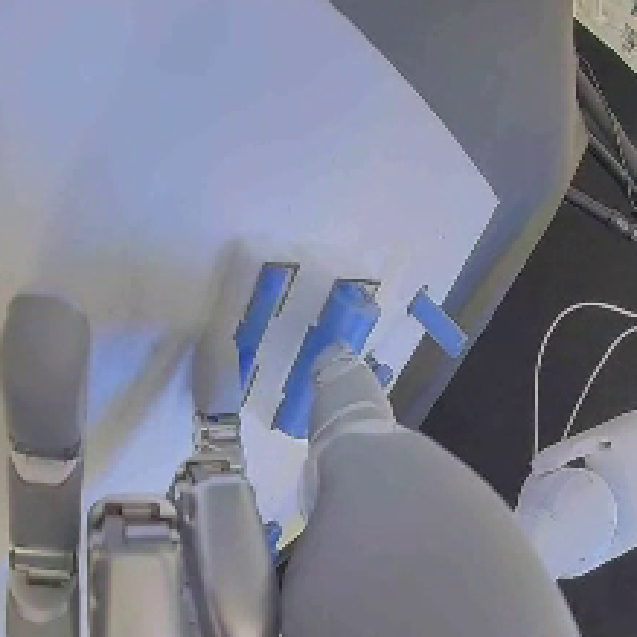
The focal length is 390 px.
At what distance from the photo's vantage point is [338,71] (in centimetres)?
12.0

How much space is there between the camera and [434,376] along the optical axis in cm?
61.4

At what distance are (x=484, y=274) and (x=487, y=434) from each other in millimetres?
505

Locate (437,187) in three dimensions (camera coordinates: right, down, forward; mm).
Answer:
(67, -61, 219)

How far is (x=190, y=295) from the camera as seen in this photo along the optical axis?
120mm

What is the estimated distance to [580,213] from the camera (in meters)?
0.660

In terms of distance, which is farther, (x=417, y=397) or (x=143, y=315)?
(x=417, y=397)

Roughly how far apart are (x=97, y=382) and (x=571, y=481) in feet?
1.247

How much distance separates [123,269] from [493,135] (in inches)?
9.37

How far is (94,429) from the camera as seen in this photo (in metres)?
0.112

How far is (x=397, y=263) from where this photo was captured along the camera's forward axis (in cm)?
22.9

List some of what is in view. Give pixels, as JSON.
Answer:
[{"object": "blue block", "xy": [338, 333]}]

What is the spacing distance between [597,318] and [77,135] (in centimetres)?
85.5

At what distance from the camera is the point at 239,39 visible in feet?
0.296

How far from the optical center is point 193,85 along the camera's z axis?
3.44 inches

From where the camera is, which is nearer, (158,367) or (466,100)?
(158,367)

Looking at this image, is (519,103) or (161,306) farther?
(519,103)

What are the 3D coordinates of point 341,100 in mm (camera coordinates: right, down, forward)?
(8, -59, 128)
